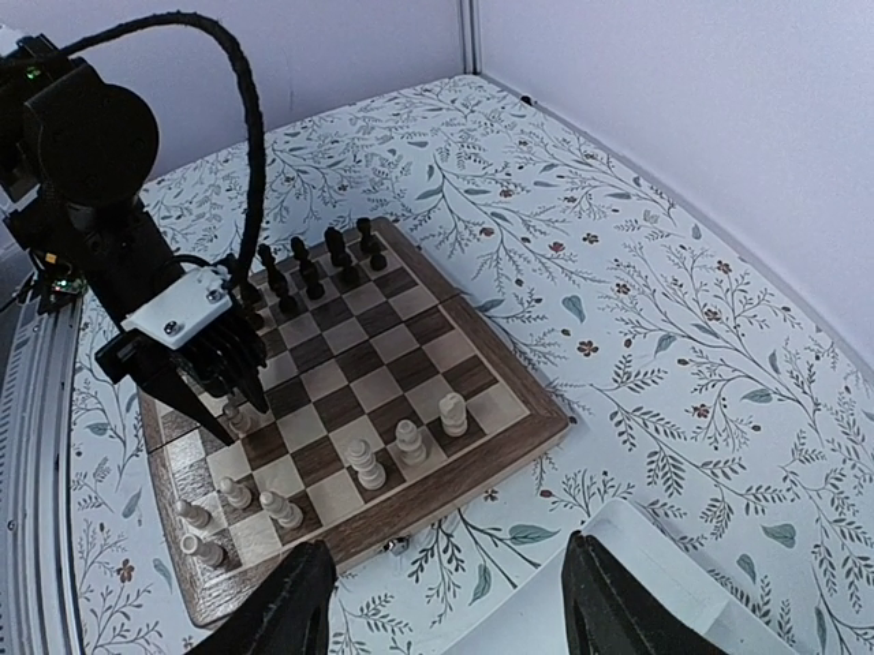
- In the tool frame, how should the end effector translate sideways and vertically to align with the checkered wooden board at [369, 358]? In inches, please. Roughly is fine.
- Aligning the claw with the checkered wooden board at [369, 358] in the gripper's own frame takes 2 inches left and 3 inches down.
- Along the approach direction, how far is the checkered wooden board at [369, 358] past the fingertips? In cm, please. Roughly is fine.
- 24 centimeters from the fingertips.
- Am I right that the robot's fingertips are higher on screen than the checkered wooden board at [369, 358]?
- No.
